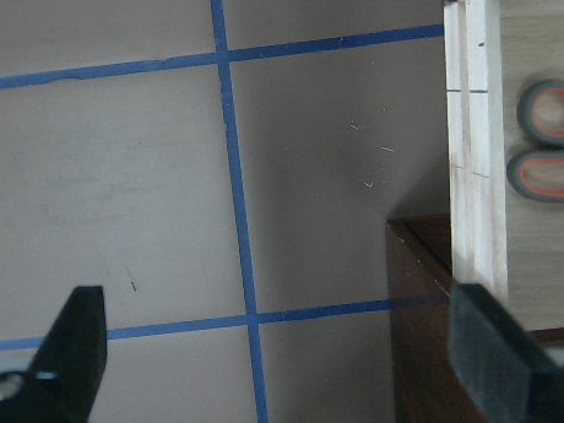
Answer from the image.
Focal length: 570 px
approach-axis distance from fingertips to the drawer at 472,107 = 19.5 cm
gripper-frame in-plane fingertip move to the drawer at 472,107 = Right by 13.7 cm and up by 5.4 cm
